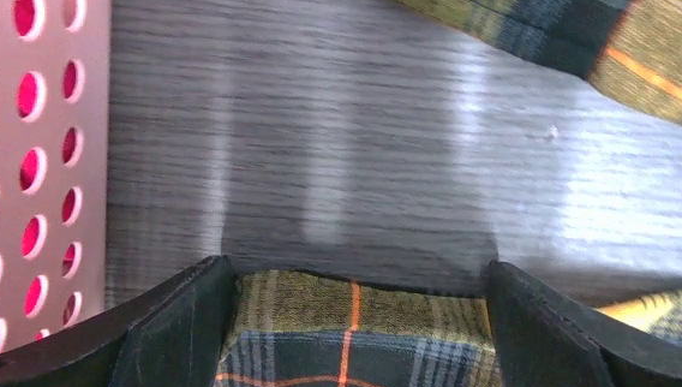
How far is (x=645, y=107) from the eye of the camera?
0.119 metres

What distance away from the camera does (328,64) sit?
0.425 feet

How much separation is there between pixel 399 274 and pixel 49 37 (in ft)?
0.338

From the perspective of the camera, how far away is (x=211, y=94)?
135mm

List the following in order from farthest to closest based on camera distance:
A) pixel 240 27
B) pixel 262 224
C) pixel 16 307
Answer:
pixel 262 224 → pixel 240 27 → pixel 16 307

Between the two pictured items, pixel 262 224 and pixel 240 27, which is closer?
pixel 240 27

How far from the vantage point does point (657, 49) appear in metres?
0.113

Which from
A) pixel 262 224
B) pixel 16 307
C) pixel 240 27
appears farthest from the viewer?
pixel 262 224

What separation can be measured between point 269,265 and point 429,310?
0.159ft

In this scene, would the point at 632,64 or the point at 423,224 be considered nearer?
the point at 632,64

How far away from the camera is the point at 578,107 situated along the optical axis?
129mm

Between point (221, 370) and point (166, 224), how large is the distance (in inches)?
1.82

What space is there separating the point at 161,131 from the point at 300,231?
0.046 meters

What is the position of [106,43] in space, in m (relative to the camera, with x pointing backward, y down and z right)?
(-0.125, -0.035, -0.055)

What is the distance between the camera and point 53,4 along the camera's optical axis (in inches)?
3.98

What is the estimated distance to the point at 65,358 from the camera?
74 millimetres

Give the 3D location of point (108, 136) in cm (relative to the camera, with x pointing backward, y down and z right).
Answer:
(-14.1, -1.5, -6.2)

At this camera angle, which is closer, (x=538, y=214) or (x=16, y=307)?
(x=16, y=307)

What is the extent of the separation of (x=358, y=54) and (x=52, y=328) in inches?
3.84

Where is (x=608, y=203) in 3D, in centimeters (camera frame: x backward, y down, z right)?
(-13.8, 0.3, 7.3)

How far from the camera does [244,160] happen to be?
141mm

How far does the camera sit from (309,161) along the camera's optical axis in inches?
5.50

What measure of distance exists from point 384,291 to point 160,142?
7.5 centimetres
